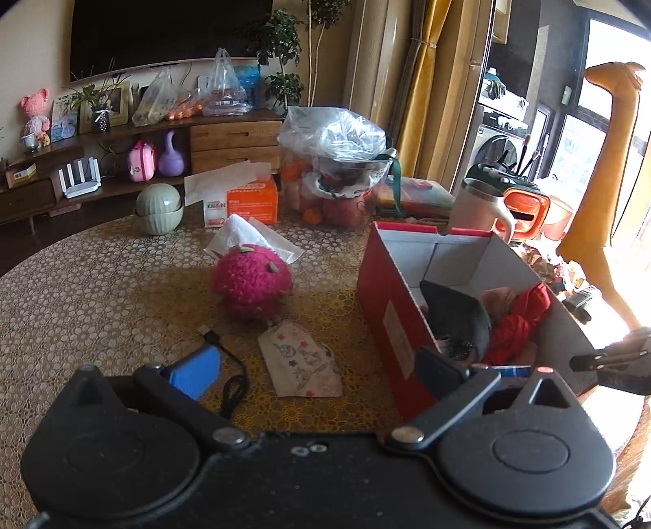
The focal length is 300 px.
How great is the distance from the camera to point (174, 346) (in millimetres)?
317

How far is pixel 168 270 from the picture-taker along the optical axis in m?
0.42

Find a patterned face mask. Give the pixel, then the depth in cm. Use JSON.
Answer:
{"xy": [301, 358], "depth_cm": 32.3}

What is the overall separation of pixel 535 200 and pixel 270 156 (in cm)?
138.2

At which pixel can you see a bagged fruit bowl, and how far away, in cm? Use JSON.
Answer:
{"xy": [334, 171], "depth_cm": 48.6}

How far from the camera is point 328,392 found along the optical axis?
0.974ft

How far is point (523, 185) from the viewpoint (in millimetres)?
541

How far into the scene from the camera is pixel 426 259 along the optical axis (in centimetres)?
41.2

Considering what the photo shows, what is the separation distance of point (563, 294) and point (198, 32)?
1952 mm

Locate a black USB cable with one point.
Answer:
(243, 377)

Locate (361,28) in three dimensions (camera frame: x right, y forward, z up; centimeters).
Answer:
(23.9, 128.8, 141.5)

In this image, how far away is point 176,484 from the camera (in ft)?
0.14

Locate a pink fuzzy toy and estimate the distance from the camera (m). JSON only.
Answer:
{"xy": [252, 285], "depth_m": 0.323}

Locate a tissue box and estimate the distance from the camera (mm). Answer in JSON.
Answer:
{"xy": [248, 200], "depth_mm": 498}

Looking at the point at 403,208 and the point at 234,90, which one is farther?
the point at 234,90

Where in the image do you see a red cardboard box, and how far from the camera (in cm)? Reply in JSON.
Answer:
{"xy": [391, 322], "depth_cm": 30.7}

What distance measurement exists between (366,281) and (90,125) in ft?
6.03

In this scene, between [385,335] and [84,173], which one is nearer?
[385,335]

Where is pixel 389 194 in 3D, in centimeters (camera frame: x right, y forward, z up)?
(15.1, 62.3, 17.6)

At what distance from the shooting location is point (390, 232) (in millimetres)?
372

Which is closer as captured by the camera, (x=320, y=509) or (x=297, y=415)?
(x=320, y=509)

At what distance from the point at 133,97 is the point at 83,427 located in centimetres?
192.9

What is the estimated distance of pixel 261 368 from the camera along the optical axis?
1.026 ft
